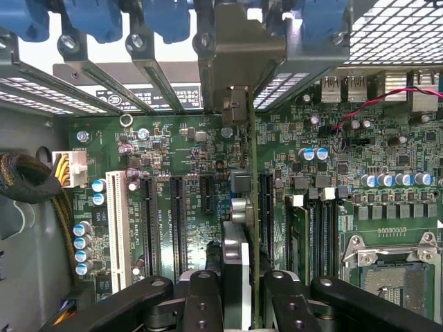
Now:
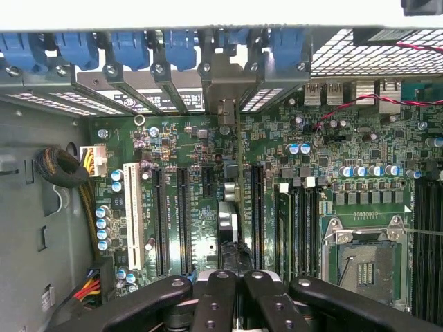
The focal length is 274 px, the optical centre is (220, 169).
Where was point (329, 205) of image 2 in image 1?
[350, 219]
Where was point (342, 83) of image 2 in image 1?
[366, 76]
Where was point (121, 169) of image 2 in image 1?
[104, 178]
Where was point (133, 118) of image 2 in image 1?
[119, 118]
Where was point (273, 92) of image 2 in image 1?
[292, 80]
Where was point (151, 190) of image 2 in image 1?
[140, 203]
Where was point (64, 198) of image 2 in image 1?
[28, 216]
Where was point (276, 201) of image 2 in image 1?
[287, 216]
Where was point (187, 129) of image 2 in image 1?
[183, 131]
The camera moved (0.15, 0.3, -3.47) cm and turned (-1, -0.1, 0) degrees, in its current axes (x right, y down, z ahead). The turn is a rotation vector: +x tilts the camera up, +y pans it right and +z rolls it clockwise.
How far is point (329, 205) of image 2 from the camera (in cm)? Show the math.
Match in image 1: (350, 219)
Lens distortion: small
With the camera's turn undone = (350, 219) rotated by (1, 0.1, 0) degrees = (350, 214)
Parallax in x = 350 - 329 = 21 px
Pixels from centre = 350 - 220 = 130 px
Depth = (focal length * move right - pixels from centre * move ahead) / parallax = (274 * 0.15 - 130 * (-3.47)) / 21 = (41.1 - (-451.1)) / 21 = 492.2 / 21 = 23.4 cm
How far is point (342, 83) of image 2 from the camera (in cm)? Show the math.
Match in image 1: (366, 76)
Lens distortion: small
With the camera's turn undone = (366, 76) rotated by (1, 0.1, 0) degrees = (368, 71)
Parallax in x = 368 - 342 = 26 px
Pixels from centre = 368 - 220 = 148 px
Depth = (focal length * move right - pixels from centre * move ahead) / parallax = (274 * 0.15 - 148 * (-3.47)) / 26 = (41.1 - (-513.56)) / 26 = 554.66 / 26 = 21.3 cm
